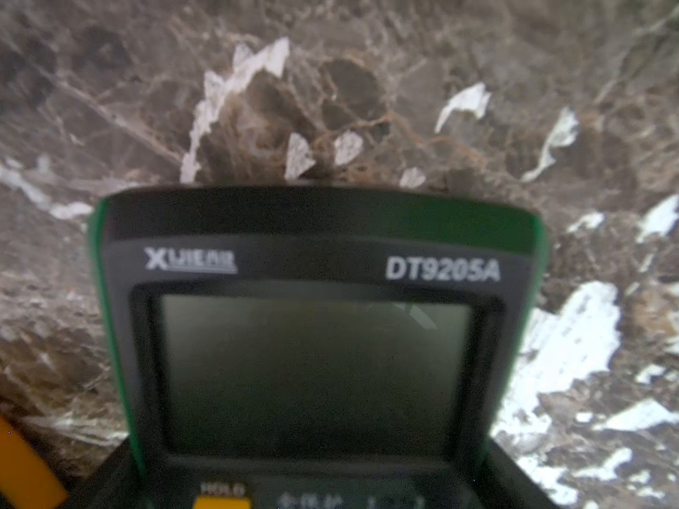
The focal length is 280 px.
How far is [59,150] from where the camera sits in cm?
6.1

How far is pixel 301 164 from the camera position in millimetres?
69

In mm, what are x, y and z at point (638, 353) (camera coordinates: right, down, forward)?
(91, 29, 101)

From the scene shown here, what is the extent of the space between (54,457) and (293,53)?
150 millimetres

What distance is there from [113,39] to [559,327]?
0.136 meters

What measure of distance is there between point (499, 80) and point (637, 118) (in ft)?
0.113

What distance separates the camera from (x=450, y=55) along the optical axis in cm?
6.6

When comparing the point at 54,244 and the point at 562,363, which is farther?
the point at 562,363

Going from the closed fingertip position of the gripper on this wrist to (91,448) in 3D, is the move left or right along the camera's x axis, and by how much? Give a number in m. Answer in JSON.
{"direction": "left", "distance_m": 0.078}

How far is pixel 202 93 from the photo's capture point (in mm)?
62

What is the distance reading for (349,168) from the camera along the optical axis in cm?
7.1

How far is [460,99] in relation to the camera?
69 millimetres

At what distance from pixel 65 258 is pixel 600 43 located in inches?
5.44

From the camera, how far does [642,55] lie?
7.1 centimetres

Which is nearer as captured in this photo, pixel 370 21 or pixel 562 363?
pixel 370 21

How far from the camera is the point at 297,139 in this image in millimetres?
67

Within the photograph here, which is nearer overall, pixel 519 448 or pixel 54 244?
pixel 54 244

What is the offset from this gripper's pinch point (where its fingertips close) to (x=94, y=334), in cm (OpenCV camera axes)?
(-6.3, -2.7, -1.6)

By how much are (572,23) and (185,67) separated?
0.274 feet

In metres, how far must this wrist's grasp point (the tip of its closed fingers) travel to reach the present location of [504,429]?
0.070

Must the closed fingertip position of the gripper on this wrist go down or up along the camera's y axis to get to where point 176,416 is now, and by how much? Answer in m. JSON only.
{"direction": "up", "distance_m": 0.017}

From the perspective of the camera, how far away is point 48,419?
87 mm

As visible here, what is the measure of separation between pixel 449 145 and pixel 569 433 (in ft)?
0.348

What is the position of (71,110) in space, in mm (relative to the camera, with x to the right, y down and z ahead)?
(-63, -31, 59)

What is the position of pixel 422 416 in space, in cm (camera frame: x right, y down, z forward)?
(1.8, 3.4, 6.6)
